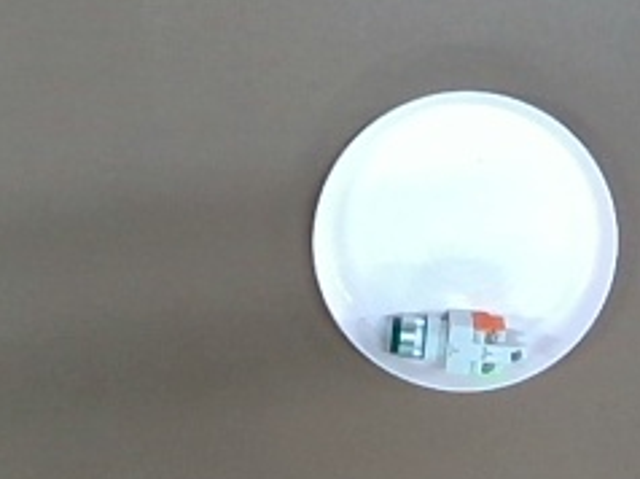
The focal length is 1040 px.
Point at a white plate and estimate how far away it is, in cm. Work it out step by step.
Position in the image: (466, 208)
Edges: (313, 242), (619, 242)
Size in pixels = 619 − 313 = 306 px
Actual size ≈ 18.7 cm
Distance = focal length × actual size / size in pixels = 1040 × 18.7 / 306 = 63.6 cm
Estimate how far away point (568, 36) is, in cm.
63.3
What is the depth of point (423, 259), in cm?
64.7
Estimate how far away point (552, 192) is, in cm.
64.0
